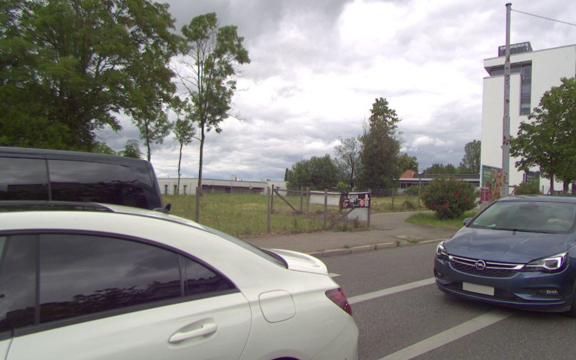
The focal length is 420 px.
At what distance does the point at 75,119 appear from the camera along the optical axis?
24.6 meters

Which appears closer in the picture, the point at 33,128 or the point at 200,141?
the point at 33,128

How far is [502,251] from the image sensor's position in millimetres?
5122

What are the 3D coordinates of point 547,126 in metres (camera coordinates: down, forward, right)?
(-3.08, 25.49, 15.66)

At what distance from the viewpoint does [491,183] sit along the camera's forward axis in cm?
3279

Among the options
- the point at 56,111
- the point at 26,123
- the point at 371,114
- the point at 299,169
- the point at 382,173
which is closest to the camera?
the point at 26,123

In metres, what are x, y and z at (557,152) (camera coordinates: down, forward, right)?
(-1.60, 25.76, 16.45)

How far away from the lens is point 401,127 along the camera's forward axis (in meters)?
65.9

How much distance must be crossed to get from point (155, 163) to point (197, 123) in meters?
30.2

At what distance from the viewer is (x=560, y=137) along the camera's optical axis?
86.6ft

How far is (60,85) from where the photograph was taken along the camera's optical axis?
75.5ft

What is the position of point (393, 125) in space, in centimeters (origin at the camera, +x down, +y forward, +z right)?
(-827, 6705, 1680)

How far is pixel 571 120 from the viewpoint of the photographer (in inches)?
1004

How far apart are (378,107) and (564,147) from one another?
130 feet

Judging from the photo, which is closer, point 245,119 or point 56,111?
point 56,111

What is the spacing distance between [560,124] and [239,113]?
2257cm

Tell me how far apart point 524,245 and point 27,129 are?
22.6 meters

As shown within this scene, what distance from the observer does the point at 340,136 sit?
6006 cm

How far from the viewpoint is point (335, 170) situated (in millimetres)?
58305

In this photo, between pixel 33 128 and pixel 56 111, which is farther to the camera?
pixel 56 111

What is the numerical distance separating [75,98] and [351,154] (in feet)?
130

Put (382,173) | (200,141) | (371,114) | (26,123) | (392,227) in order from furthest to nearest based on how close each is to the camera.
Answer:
(371,114)
(382,173)
(200,141)
(26,123)
(392,227)

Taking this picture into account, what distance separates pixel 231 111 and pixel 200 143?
150 inches
